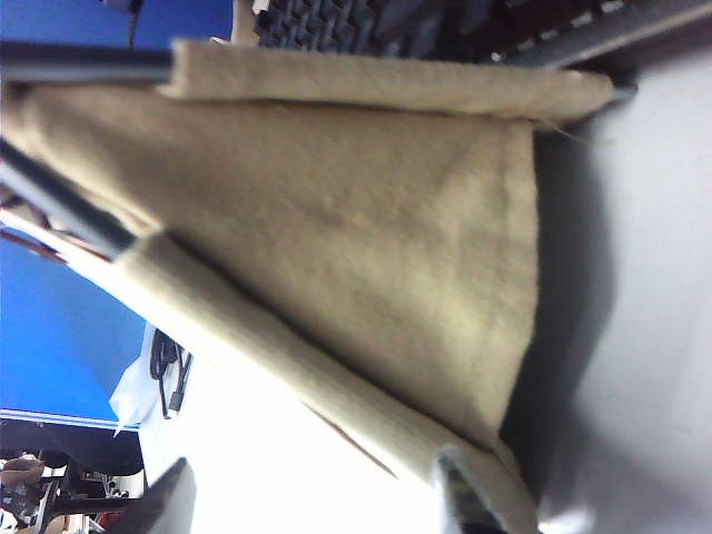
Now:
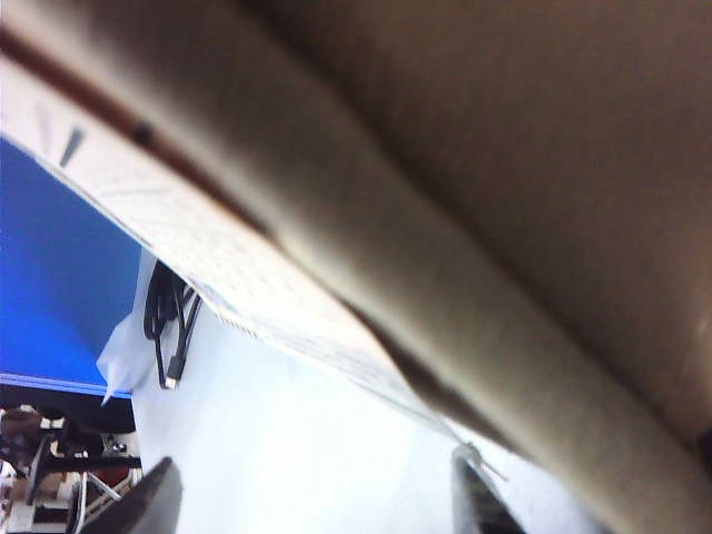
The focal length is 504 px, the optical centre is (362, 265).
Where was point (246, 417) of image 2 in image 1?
[228, 432]
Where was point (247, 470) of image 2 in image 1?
[229, 469]
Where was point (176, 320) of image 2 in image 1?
[176, 363]
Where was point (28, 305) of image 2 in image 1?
[52, 354]
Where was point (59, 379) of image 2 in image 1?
[77, 417]
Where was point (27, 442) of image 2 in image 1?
[28, 491]
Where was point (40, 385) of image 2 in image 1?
[61, 422]
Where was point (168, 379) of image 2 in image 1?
[170, 411]
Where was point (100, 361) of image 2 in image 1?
[112, 399]
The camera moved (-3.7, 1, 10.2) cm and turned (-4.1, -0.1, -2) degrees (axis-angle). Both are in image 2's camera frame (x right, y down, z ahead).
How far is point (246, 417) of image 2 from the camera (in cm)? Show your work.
Match in image 1: (228, 432)
Lens distortion: small
Corrected for the turn = (228, 432) rotated by (4.1, 0.1, 2) degrees = (227, 388)
Disparity in y = 388 - 417 = -29 px
Pixels from centre = 388 - 265 = 123 px
Depth = (focal length · move down - pixels from centre · move ahead) / disparity = (504 · 1 - 123 · 10.2) / (-29) = (504 - 1254.6) / (-29) = -750.6 / (-29) = 25.9 cm
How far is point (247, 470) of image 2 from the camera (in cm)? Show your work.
Match in image 1: (229, 469)
Lens distortion: small
Corrected for the turn = (229, 469) rotated by (4.1, 0.1, 2) degrees = (227, 423)
Disparity in y = 423 - 470 = -47 px
Pixels from centre = 423 - 265 = 158 px
Depth = (focal length · move down - pixels from centre · move ahead) / disparity = (504 · 1 - 158 · 10.2) / (-47) = (504 - 1611.6) / (-47) = -1107.6 / (-47) = 23.6 cm
